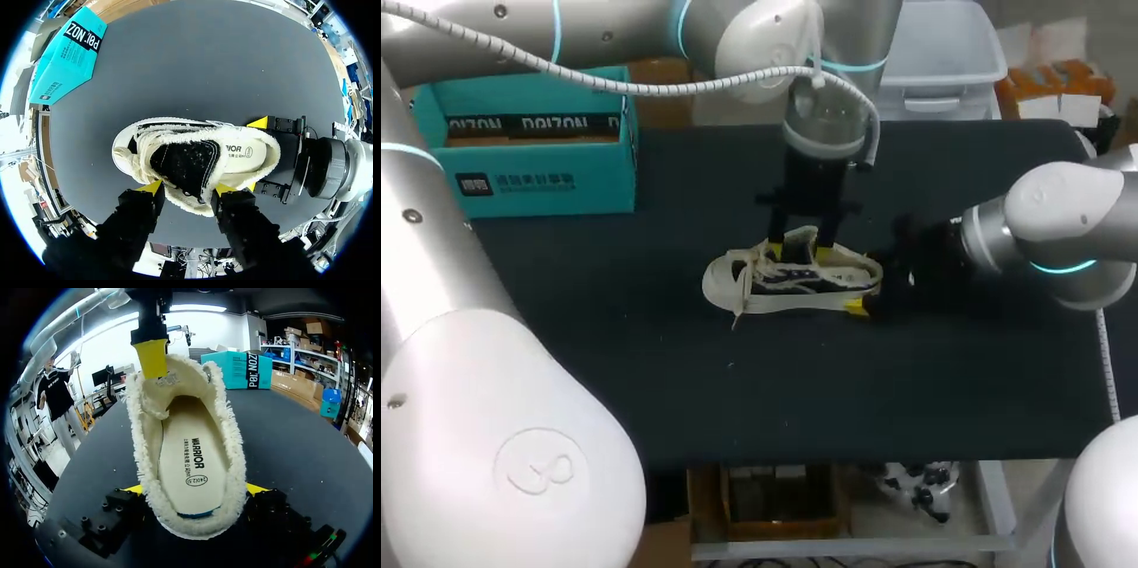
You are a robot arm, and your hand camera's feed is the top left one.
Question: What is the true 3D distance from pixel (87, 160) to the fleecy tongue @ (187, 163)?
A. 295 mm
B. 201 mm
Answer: A.

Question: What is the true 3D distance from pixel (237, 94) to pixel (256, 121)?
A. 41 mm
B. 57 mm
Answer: B.

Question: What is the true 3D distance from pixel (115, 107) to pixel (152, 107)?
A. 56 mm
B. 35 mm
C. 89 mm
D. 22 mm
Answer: C.

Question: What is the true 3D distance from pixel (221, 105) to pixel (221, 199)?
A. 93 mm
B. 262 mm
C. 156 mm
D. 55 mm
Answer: C.

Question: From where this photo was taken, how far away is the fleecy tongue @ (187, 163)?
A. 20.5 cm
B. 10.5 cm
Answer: B.

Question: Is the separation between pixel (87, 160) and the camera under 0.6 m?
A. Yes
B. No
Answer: A.

